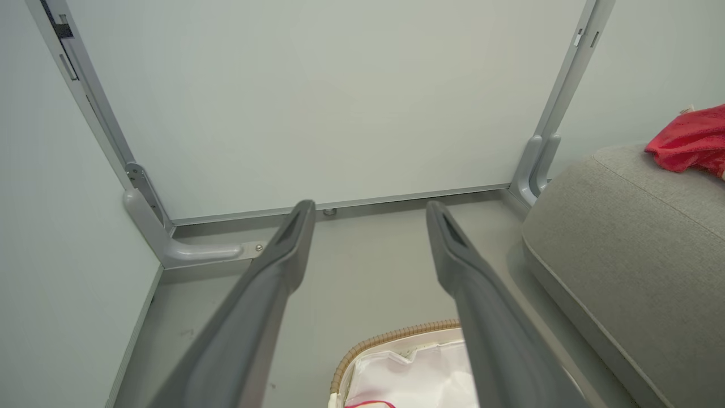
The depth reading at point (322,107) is 22.5 inches.
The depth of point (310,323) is 21.7 inches.
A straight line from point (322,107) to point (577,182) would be 19.7 inches long.
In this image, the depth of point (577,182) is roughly 18.9 inches.
